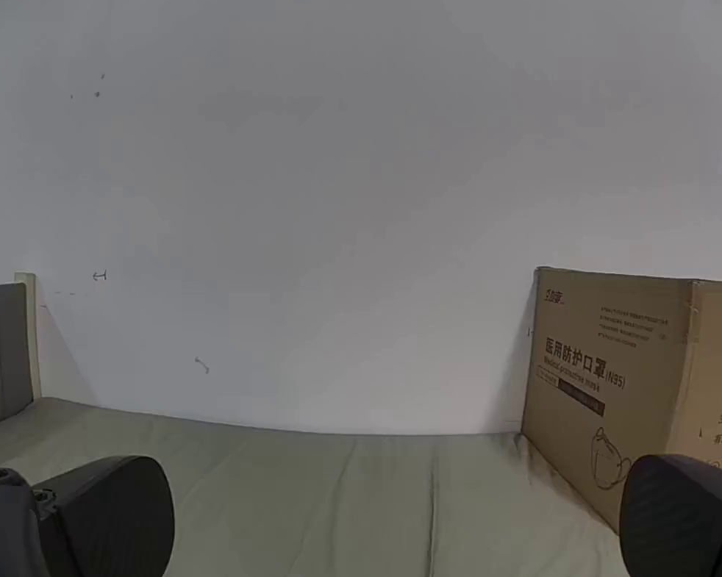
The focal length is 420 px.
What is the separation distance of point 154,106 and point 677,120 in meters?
1.687

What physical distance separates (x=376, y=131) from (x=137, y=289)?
0.794 metres

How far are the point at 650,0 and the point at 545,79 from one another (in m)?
0.650

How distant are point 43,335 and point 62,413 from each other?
267 millimetres

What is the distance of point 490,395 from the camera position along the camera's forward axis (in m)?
1.143

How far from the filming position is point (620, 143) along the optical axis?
1087 mm

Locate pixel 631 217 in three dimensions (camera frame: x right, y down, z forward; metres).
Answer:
(0.846, -0.218, 1.111)

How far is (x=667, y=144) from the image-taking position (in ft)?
3.567

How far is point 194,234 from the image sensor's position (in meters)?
1.071

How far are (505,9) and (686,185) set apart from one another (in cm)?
84.8

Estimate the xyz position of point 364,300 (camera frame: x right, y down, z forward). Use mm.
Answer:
(8, 33, 1106)

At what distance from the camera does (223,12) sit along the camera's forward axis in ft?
3.347

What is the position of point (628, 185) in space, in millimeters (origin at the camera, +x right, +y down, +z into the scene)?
(836, -318, 1101)

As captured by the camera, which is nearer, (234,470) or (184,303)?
(234,470)

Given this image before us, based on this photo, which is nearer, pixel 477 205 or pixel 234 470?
pixel 234 470

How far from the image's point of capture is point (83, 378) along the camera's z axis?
3.550ft

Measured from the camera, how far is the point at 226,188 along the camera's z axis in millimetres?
1066

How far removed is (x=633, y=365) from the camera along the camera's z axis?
662mm

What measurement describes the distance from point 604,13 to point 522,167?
26.95 inches

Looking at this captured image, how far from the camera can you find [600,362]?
2.557ft
